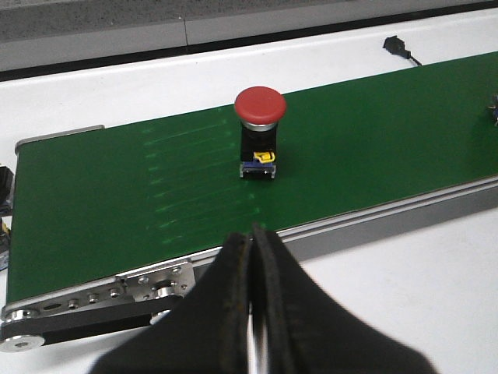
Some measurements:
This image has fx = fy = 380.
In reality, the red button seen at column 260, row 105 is 3.5 cm wide.
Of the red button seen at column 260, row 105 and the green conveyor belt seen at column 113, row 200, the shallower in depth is the red button.
